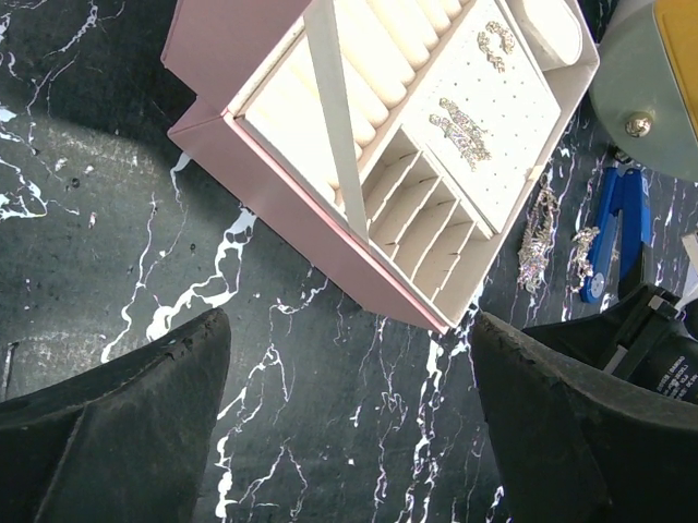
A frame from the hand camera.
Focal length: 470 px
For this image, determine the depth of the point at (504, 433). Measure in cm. about 11.6 cm
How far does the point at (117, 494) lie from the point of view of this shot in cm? about 8.0 cm
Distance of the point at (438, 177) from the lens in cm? about 25.7 cm
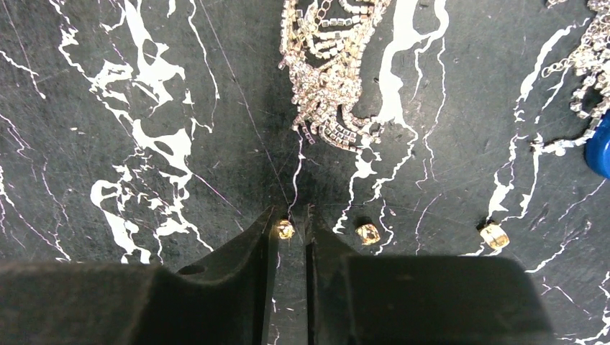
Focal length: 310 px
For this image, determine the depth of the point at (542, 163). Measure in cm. about 13.5 cm
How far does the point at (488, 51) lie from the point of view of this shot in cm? about 11.4 cm
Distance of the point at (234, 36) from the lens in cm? about 11.9 cm
